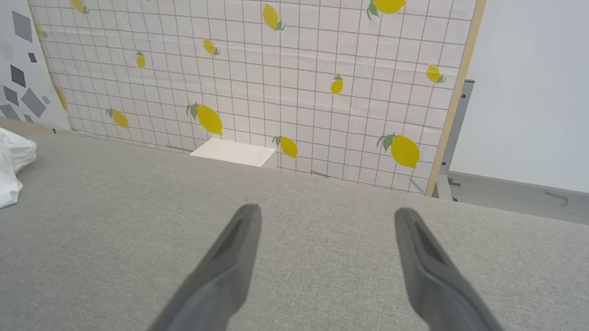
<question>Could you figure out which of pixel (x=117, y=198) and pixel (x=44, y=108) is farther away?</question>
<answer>pixel (x=44, y=108)</answer>
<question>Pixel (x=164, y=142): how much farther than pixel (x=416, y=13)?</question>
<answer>approx. 37.7 centimetres</answer>
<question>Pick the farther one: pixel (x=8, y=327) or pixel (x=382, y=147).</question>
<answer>pixel (x=382, y=147)</answer>
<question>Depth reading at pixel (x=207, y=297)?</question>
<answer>approx. 7.8 centimetres</answer>
